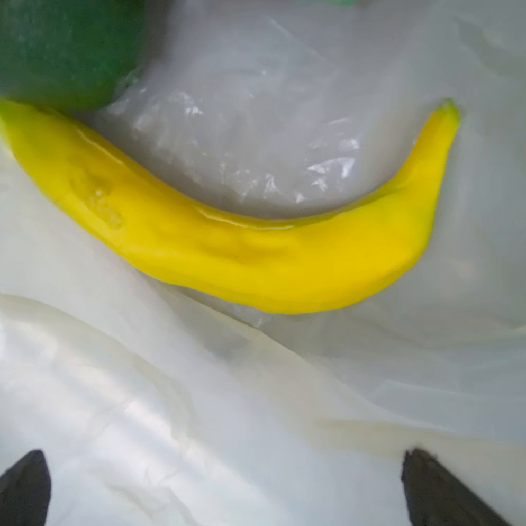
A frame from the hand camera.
Suppose the green avocado located at (37, 25) were carried across to the other side of the gripper. Would the gripper then be to the left of it, as the camera sees it?
yes
Does moving the green avocado located at (37, 25) rightward, as the camera sees it, eat into the gap between it and the banana located at (306, 265)?
yes
